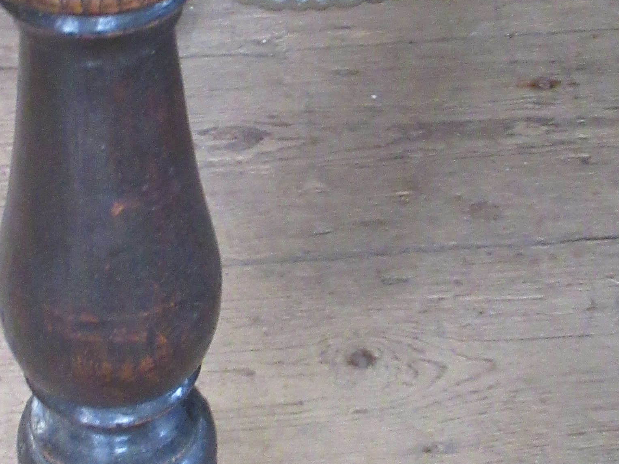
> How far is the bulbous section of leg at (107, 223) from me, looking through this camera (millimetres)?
Approximately 657 millimetres.
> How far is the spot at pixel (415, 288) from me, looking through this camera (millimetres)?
Approximately 948 millimetres.
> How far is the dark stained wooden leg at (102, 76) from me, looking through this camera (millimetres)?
Approximately 635 millimetres.
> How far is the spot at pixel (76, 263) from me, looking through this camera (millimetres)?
Approximately 664 millimetres.
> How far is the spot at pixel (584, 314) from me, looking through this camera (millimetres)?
Approximately 936 millimetres.
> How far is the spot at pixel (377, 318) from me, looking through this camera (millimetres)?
Approximately 933 millimetres.
